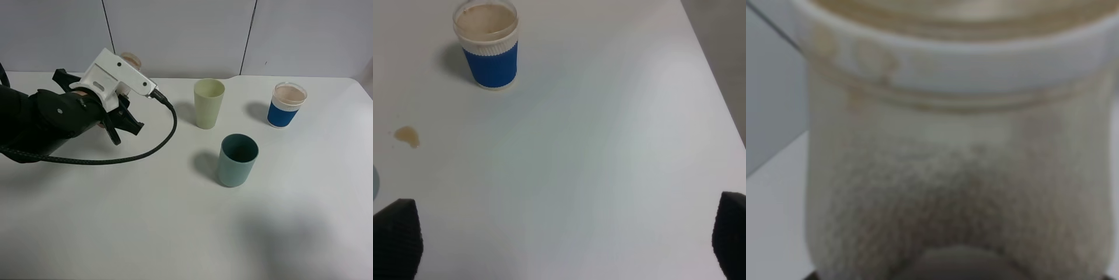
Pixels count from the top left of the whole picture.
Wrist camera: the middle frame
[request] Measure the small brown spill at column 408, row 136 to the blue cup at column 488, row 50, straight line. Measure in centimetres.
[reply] 14
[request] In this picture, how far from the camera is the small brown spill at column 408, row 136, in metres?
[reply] 0.41
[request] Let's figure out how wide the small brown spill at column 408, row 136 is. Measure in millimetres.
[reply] 19
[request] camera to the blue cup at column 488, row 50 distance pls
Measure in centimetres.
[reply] 40
